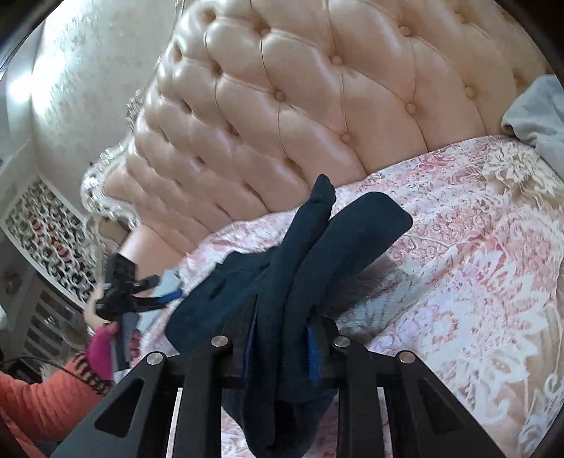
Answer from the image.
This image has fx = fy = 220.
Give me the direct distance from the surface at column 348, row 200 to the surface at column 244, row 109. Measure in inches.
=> 10.0 inches
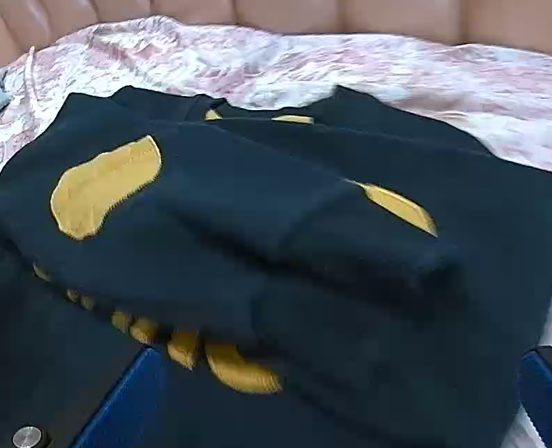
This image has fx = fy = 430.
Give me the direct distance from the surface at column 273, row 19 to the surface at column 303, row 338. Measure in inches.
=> 14.9 inches
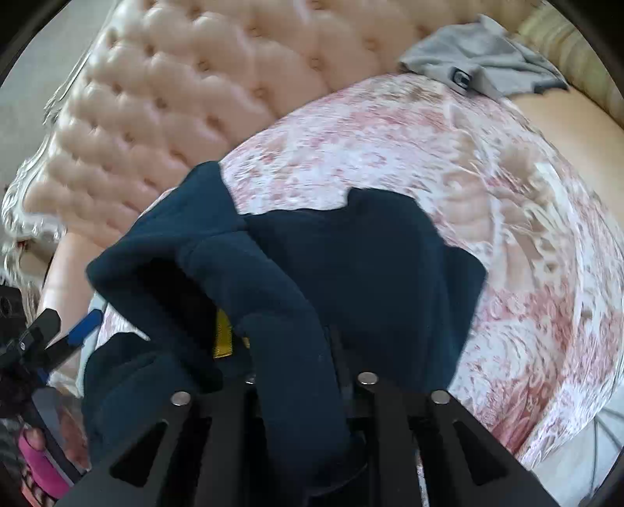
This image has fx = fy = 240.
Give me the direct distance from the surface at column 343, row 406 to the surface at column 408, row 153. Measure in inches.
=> 9.0 inches
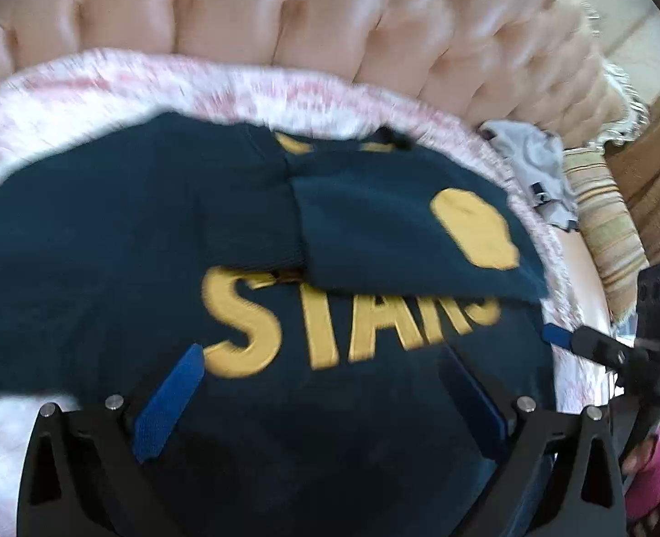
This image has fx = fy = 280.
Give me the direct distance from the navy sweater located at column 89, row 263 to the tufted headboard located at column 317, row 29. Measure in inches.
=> 14.2 inches
